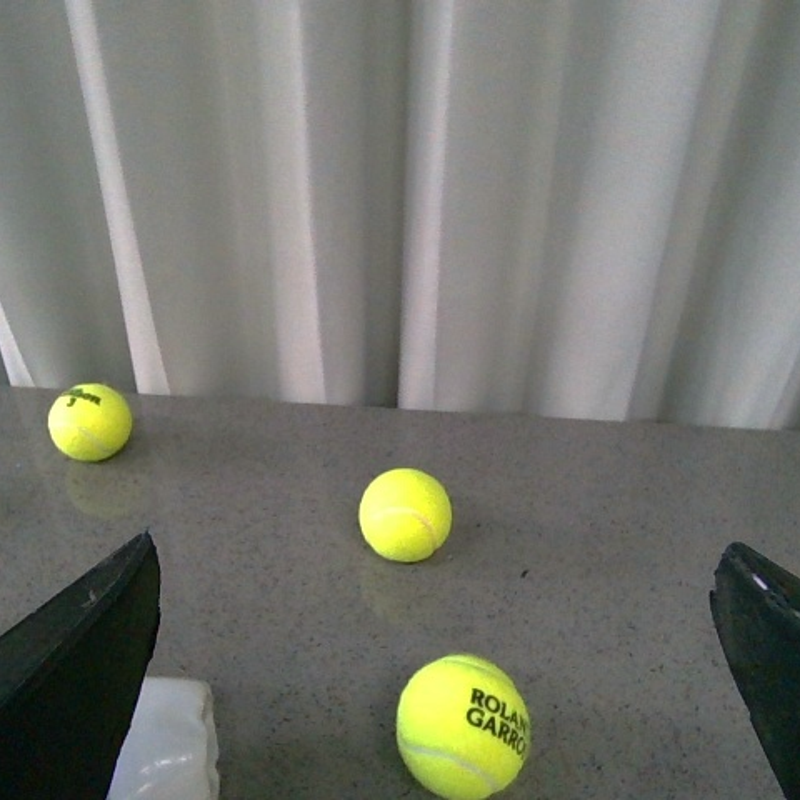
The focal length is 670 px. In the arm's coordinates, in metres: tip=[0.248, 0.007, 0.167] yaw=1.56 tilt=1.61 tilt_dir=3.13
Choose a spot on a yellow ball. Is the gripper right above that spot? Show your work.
Yellow ball: at (464, 732)
Spot straight below the gripper: below the image
Gap right in the image ≈ 0.030 m
Gap up in the image ≈ 0.129 m
Image right, in the arm's axes = (cos(yaw), sin(yaw)) = (cos(1.56), sin(1.56)) = (0.011, 1.000)
Image up, in the arm's axes = (-sin(yaw), cos(yaw)) = (-1.000, 0.011)
Move = gap right × image right + gap up × image up = 0.030 × (0.011, 1.000) + 0.129 × (-1.000, 0.011) = (-0.129, 0.031) m
Goal = tip + move = (0.248, 0.007) + (-0.129, 0.031) = (0.119, 0.038) m
Distance to move = √((-0.129)² + 0.031²) = 0.133 m
Lined up (within 0.02 m)? 0.133 ≥ 0.02, so no
